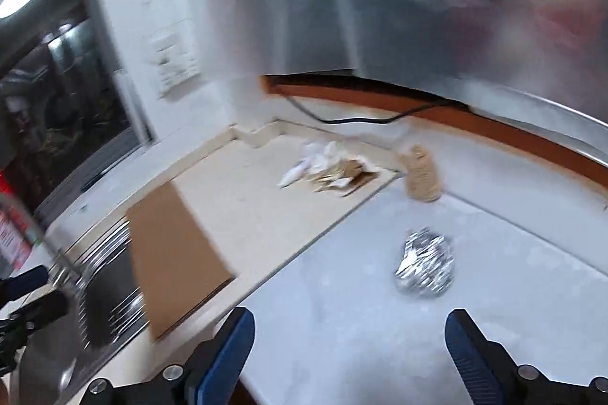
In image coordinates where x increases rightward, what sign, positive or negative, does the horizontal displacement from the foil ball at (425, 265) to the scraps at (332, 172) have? negative
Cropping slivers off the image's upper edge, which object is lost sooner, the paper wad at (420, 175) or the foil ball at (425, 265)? the paper wad
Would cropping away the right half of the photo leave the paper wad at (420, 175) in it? no
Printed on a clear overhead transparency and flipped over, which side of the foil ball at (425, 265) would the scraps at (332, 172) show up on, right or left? right
